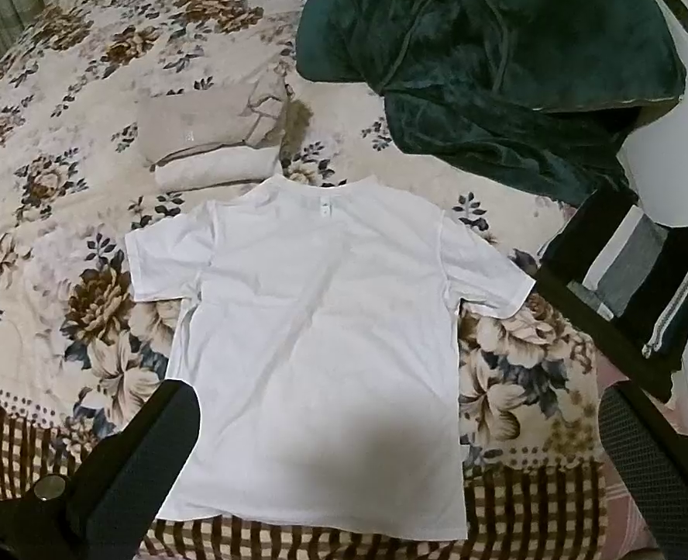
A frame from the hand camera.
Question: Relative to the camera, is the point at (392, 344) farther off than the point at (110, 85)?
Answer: No

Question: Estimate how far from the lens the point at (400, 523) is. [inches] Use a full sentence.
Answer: The camera's distance to the point at (400, 523) comes out to 23.2 in.

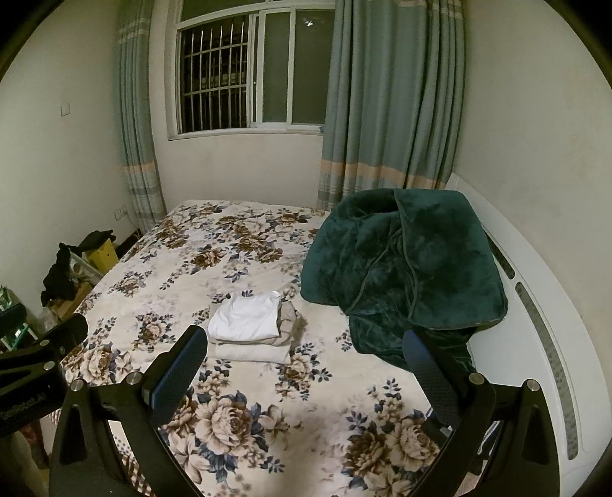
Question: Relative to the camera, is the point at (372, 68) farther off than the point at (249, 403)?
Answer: Yes

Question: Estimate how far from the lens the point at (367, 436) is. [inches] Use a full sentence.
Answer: The camera's distance to the point at (367, 436) comes out to 20.4 in.

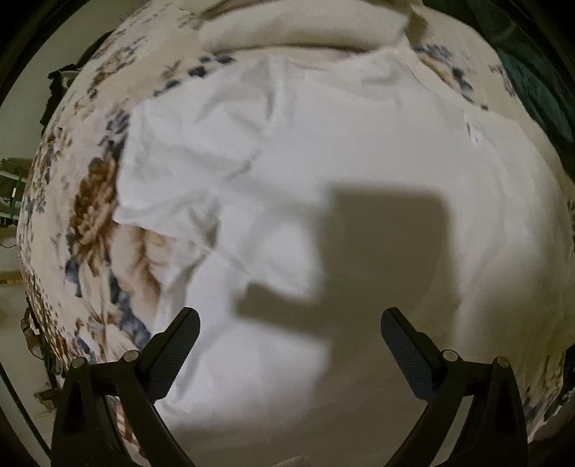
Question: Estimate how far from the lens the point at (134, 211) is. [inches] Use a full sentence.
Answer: The camera's distance to the point at (134, 211) comes out to 6.9 in.

